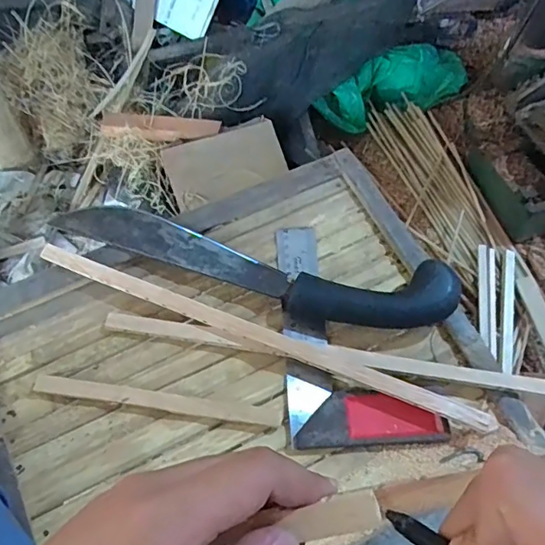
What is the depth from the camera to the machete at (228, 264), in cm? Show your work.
Edges: (53, 226), (461, 295)
Real span across the view ≈ 36.6 cm
Span in the image = √((461 − 53)² + (295 − 226)²) = 414 px
Focal length ≈ 530 px
Distance = focal length × real span ÷ span in the image = 530 × 36.6 ÷ 414 = 46.9 cm
